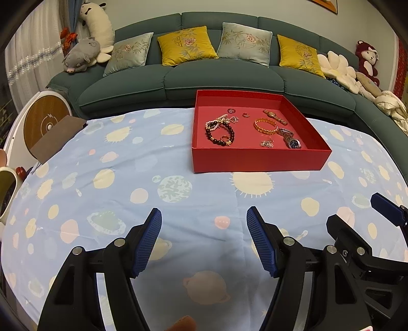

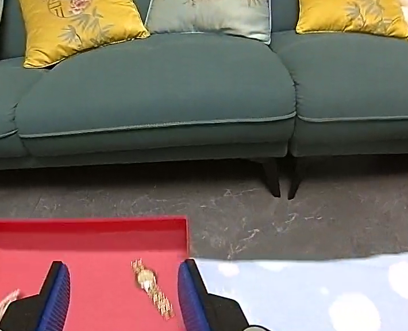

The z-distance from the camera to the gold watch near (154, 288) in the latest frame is 0.328 meters.
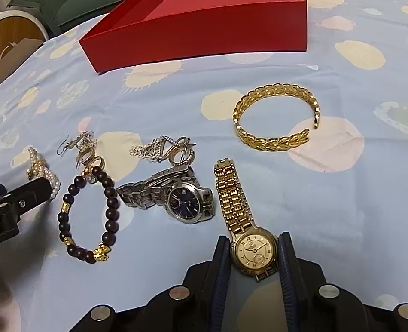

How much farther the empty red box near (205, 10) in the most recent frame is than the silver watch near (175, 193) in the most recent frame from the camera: 0.057 meters.
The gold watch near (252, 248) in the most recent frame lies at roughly 0.115 meters from the camera.
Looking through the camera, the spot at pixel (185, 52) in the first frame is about 0.912 meters away.
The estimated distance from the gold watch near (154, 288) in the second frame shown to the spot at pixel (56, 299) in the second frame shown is 0.252 meters.
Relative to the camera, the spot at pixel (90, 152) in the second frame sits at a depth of 0.867 meters.
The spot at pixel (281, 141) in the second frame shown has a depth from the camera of 0.877 meters.
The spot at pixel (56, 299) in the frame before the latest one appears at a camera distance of 0.090 meters.
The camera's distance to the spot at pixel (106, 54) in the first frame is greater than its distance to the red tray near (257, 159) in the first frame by 0.708 meters.
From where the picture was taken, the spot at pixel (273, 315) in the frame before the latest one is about 0.303 meters away.
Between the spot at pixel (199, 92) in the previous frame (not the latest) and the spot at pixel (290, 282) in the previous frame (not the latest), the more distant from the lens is the spot at pixel (199, 92) in the previous frame (not the latest).
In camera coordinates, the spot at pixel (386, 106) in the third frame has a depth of 0.148 meters.
